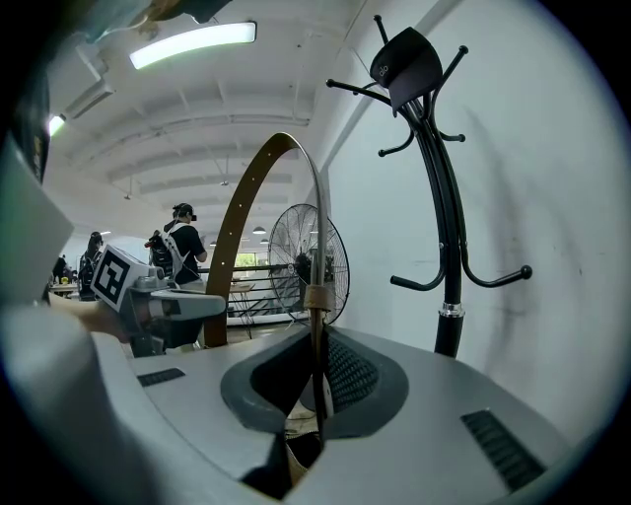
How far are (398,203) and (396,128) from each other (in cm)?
43.0

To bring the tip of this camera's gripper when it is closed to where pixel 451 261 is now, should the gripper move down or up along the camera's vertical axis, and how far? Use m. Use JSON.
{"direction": "up", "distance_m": 0.039}

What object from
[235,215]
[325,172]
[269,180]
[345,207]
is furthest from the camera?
[269,180]

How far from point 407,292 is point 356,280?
495mm

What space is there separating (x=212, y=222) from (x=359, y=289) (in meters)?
5.86

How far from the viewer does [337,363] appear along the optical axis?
0.253ft

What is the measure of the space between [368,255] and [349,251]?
265 millimetres

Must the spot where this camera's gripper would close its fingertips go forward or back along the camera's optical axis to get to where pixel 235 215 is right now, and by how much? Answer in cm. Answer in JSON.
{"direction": "forward", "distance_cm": 11.5}

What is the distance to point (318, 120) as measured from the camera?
1.67 m

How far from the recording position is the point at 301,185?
2.92 meters

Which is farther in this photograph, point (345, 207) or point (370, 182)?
point (345, 207)

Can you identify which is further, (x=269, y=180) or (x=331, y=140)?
(x=269, y=180)

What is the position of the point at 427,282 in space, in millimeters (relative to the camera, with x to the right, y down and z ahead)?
(454, 118, 536)

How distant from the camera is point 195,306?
0.14 metres

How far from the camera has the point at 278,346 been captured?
7.3 cm

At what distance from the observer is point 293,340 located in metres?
0.08

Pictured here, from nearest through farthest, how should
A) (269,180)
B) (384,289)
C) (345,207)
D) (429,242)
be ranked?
(429,242) < (384,289) < (345,207) < (269,180)

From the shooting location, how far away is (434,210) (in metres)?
0.50

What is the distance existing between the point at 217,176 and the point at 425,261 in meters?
4.62

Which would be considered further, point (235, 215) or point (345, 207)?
point (345, 207)

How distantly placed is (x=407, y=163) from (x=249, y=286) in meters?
2.17

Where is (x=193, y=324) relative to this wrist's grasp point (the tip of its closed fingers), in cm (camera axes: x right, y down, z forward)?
(-15.5, 3.8, 4.4)

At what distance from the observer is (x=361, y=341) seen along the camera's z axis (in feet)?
0.25

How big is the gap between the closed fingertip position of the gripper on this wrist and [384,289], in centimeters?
81.4

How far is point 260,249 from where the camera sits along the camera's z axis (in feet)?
16.19

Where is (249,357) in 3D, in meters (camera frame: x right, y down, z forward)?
(-0.032, 0.049, 0.059)

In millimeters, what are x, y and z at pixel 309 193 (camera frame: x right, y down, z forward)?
(-151, -1007, 2384)
